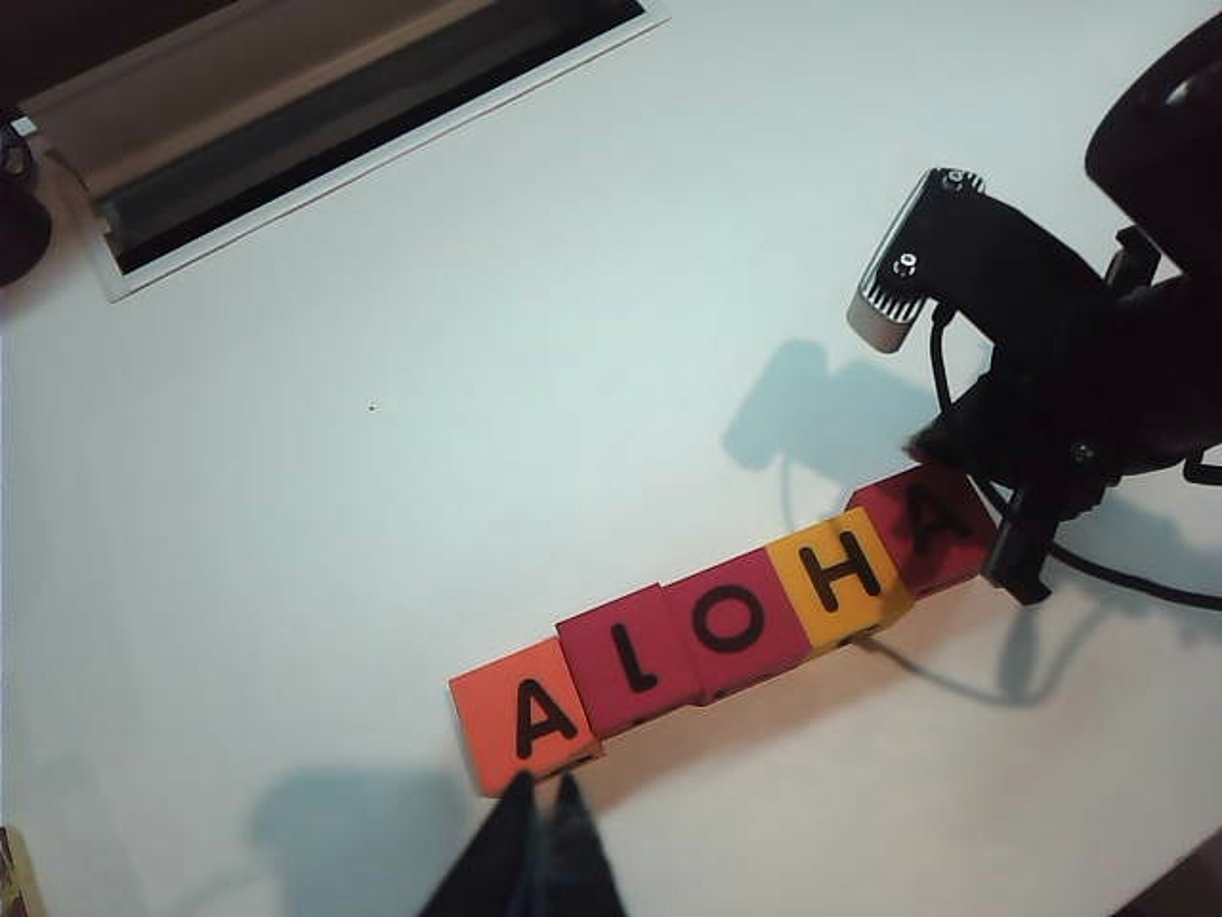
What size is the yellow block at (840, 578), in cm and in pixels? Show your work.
True size ≈ 5.1 cm
Edges: (817, 524), (864, 631)
Apparent size = √((864 − 817)² + (631 − 524)²) = 117 px
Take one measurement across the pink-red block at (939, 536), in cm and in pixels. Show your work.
True size ≈ 5.5 cm
Edges: (896, 476), (970, 578)
Apparent size = √((970 − 896)² + (578 − 476)²) = 126 px
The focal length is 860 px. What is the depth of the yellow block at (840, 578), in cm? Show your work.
Distance from the camera = focal length × true size ÷ apparent size = 860 × 5.1 ÷ 117 = 37.5 cm
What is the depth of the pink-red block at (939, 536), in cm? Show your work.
Distance from the camera = focal length × true size ÷ apparent size = 860 × 5.5 ÷ 126 = 37.5 cm
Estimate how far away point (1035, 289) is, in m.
0.30
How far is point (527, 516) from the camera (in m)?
0.46
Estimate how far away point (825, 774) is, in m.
0.40
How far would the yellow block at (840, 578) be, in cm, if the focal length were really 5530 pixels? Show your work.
Distance from the camera = focal length × true size ÷ apparent size = 5530 × 5.1 ÷ 117 = 241.1 cm
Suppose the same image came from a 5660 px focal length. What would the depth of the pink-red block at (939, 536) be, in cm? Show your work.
Distance from the camera = focal length × true size ÷ apparent size = 5660 × 5.5 ÷ 126 = 247.1 cm
